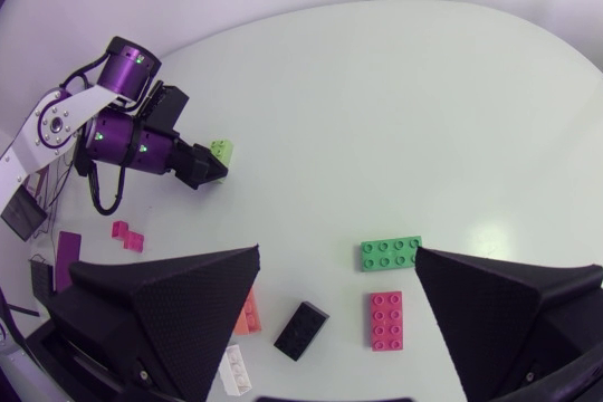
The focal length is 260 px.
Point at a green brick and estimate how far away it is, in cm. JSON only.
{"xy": [386, 255], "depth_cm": 24.9}
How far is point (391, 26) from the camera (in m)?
0.416
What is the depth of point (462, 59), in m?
0.358
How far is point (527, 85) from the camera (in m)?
0.321
